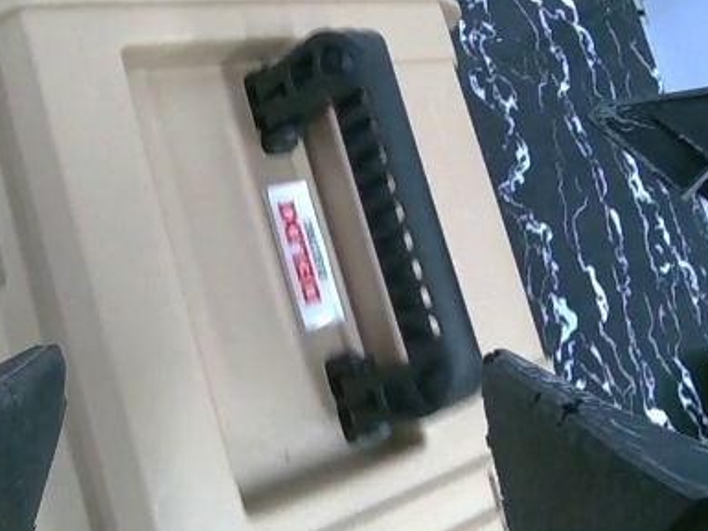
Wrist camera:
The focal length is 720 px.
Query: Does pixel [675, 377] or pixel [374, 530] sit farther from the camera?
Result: Probably pixel [675, 377].
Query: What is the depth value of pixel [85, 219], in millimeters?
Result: Roughly 224 millimetres from the viewpoint.
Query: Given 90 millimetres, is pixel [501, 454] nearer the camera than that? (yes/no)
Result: no
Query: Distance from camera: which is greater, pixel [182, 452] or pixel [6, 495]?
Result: Pixel [182, 452] sits farther back.
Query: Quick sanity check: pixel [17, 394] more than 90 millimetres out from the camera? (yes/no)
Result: yes
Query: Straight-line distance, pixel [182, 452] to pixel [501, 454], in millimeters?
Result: Looks like 122 millimetres.
